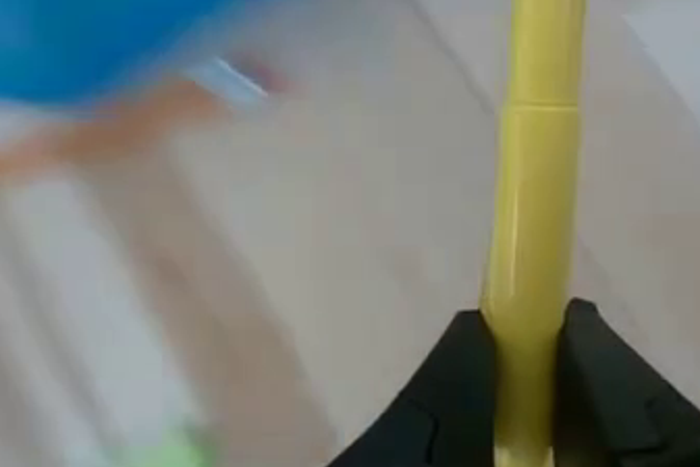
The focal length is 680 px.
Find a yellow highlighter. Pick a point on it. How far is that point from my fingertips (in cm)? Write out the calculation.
Where the fingertips would meet: pixel (500, 341), depth ≈ 10.9 cm
Yellow highlighter: pixel (541, 111), depth ≈ 8.9 cm
Forward = object depth - fingertip depth = 8.9 - 10.9 = -2.0 cm
Right of the fingertips ≈ 0.3 cm
Down from the fingertips ≈ -3.4 cm
Distance = √(forward² + right² + down²) = √((-2.0)² + 0.3² + (-3.4)²) = 4.0 cm
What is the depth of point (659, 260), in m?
0.183
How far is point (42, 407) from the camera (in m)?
0.239
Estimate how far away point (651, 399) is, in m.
0.073
